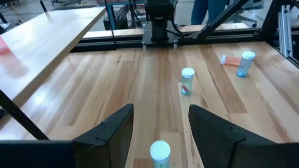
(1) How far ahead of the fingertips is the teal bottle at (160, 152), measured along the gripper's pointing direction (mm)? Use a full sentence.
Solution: Depth-wise, along the approach, the teal bottle at (160, 152) lies in front of the fingers by 56 mm.
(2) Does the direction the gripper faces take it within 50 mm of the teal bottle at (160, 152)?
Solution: no
